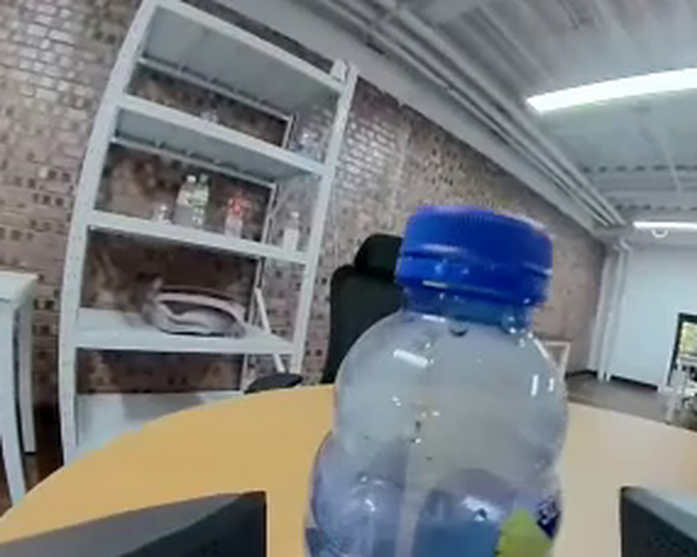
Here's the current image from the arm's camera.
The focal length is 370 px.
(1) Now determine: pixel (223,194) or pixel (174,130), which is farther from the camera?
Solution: pixel (223,194)
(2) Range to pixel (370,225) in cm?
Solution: 259
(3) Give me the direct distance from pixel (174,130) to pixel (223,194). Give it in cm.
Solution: 63
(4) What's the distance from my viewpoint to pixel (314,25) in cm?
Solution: 220
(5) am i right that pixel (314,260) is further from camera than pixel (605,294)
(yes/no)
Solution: No.
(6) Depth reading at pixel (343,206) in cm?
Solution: 247
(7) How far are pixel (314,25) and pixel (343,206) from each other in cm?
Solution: 118
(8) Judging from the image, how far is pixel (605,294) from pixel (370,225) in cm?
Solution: 459
